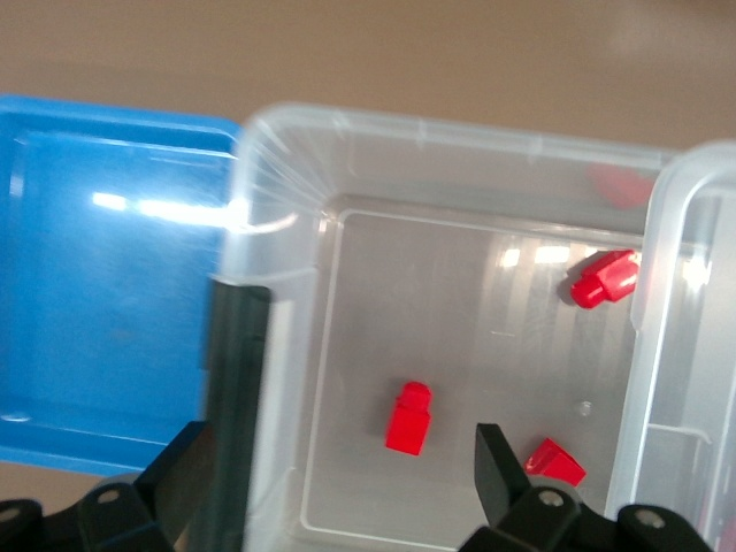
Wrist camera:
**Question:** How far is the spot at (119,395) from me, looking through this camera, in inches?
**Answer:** about 16.9 in

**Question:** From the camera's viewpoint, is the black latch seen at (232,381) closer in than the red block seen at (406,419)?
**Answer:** yes

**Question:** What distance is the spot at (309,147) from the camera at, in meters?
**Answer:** about 0.265 m

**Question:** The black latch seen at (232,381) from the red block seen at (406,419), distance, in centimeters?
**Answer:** about 18.4 cm

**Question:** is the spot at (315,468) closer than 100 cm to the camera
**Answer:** yes

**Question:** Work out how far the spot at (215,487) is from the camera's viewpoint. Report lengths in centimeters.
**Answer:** about 24.3 cm

